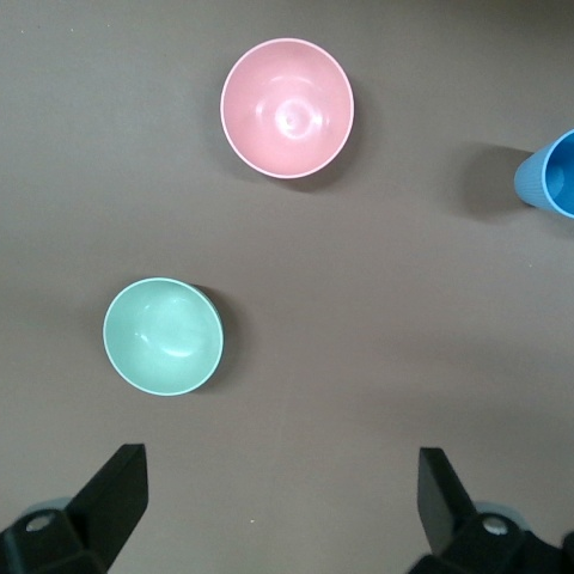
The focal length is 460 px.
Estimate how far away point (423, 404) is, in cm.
56.7
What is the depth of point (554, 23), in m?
0.489
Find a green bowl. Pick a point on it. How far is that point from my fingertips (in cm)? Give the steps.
Where the fingertips would meet: pixel (287, 457), depth ≈ 16.4 cm
Green bowl: pixel (162, 331), depth ≈ 56.1 cm
Ahead = object depth − fingertip depth = 56.1 − 16.4 = 39.7 cm
Right of the fingertips ≈ -17.8 cm
Down from the fingertips ≈ -0.8 cm
Total distance = √(ahead² + right² + down²) = √(39.7² + (-17.8)² + (-0.8)²) = 43.5 cm
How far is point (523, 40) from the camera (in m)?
0.494
